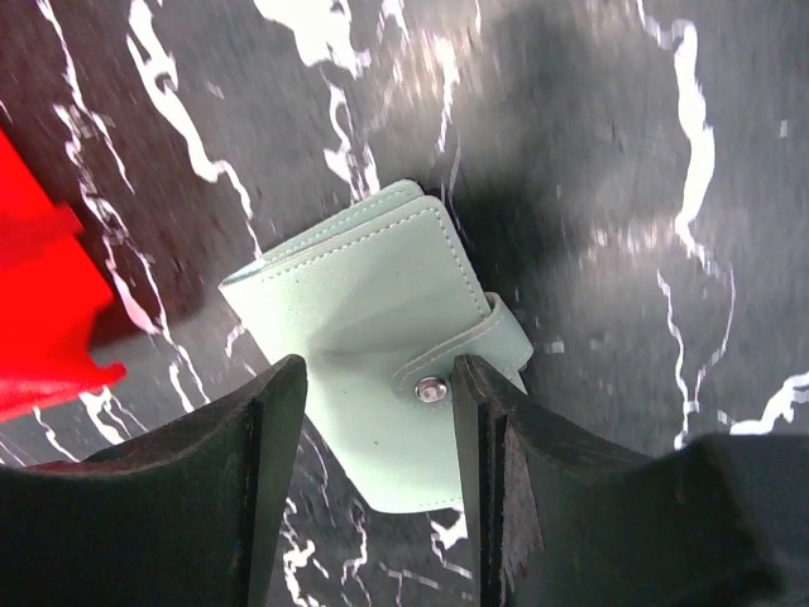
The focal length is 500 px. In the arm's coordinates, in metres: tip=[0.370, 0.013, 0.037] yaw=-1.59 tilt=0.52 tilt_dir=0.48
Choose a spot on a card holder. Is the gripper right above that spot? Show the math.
Card holder: at (360, 329)
Spot straight below the gripper: (383, 356)
Gap right in the image ≈ -0.006 m
Gap up in the image ≈ 0.009 m
Image right, in the arm's axes = (cos(yaw), sin(yaw)) = (cos(-1.59), sin(-1.59)) = (-0.019, -1.000)
Image up, in the arm's axes = (-sin(yaw), cos(yaw)) = (1.000, -0.019)
Move = gap right * image right + gap up * image up = -0.006 * (-0.019, -1.000) + 0.009 * (1.000, -0.019) = (0.009, 0.006) m
Target = tip + move = (0.370, 0.013) + (0.009, 0.006) = (0.379, 0.019) m
Length of the move = sqrt(0.009^2 + 0.006^2) = 0.011 m
Lined up (within 0.02 m)? 0.011 < 0.02, so yes
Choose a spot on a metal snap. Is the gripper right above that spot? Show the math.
Metal snap: at (430, 388)
Spot straight below the gripper: (383, 356)
Gap right in the image ≈ 0.015 m
Gap up in the image ≈ -0.010 m
Image right, in the arm's axes = (cos(yaw), sin(yaw)) = (cos(-1.59), sin(-1.59)) = (-0.019, -1.000)
Image up, in the arm's axes = (-sin(yaw), cos(yaw)) = (1.000, -0.019)
Move = gap right * image right + gap up * image up = 0.015 * (-0.019, -1.000) + (-0.010) * (1.000, -0.019) = (-0.010, -0.015) m
Target = tip + move = (0.370, 0.013) + (-0.010, -0.015) = (0.360, -0.002) m
Length of the move = sqrt((-0.010)^2 + (-0.015)^2) = 0.018 m
Lined up (within 0.02 m)? 0.018 < 0.02, so yes
